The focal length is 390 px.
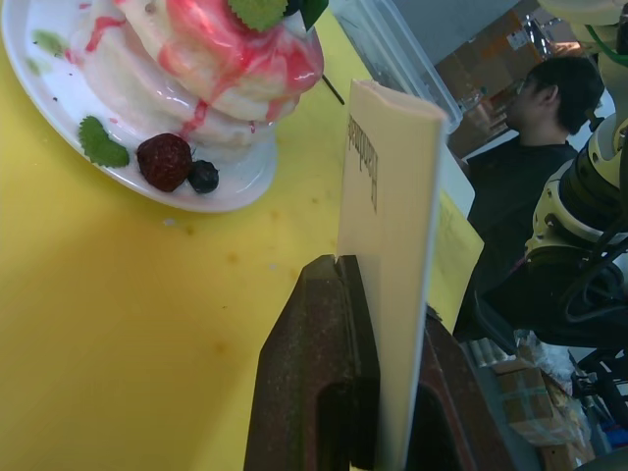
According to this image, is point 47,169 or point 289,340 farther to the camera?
point 47,169

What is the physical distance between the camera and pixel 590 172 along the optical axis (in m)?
0.257

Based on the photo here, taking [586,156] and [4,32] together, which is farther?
[586,156]

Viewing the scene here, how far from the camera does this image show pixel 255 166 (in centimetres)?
17.9

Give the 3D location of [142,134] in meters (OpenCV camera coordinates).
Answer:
(-0.061, -0.036, 0.134)

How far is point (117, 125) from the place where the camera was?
0.430 feet

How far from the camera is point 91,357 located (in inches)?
4.07

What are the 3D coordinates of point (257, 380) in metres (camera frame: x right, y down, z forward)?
(-0.009, 0.023, 0.062)

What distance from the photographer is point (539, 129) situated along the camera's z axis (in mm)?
1094

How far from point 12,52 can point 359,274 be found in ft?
0.421

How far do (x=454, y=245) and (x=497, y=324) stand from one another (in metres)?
0.793

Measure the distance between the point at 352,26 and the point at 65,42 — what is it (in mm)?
408

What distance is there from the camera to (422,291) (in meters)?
0.053

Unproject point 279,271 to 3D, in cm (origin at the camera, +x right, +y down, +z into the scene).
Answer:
(-1.7, 1.5, 17.6)

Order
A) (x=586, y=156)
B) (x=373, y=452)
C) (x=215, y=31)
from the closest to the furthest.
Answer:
(x=373, y=452) → (x=215, y=31) → (x=586, y=156)

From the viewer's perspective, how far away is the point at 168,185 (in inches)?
5.20

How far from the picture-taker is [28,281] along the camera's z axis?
0.100 metres

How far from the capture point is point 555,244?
0.984 ft

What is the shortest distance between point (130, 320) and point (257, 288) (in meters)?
0.055

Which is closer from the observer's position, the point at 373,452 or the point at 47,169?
the point at 373,452

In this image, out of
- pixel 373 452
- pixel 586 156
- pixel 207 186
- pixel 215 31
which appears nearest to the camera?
pixel 373 452

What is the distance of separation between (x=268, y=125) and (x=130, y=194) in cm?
6.1

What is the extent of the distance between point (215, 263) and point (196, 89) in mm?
64
